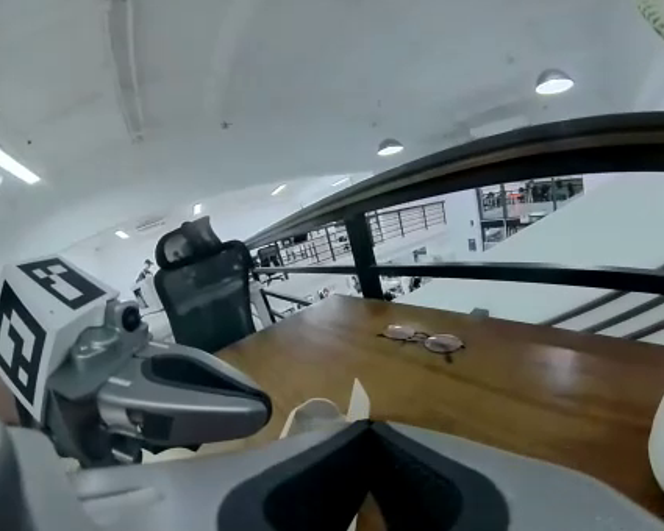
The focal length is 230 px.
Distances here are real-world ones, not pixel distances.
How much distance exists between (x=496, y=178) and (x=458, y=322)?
249 mm

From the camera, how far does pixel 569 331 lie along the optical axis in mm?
211

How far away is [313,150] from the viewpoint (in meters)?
4.534

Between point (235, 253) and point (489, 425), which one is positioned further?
point (235, 253)

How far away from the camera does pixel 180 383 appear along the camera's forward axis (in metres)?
0.122

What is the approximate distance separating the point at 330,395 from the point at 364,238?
1.581ft

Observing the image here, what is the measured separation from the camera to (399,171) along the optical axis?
47.9cm

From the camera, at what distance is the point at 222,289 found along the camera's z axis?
1.016 m

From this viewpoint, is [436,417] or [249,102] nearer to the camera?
[436,417]

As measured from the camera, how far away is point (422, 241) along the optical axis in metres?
6.081

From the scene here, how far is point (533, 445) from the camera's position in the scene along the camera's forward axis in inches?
4.25

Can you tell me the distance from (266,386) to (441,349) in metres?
0.267

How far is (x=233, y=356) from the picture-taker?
48.0 cm

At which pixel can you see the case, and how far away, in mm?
(319, 419), 214 mm

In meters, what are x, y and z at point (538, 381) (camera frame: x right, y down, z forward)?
(0.211, 0.114, 0.165)

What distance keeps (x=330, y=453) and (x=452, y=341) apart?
0.282 meters

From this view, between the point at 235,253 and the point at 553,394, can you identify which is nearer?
the point at 553,394

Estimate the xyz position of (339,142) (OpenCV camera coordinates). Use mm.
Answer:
(105, -2473, 4615)
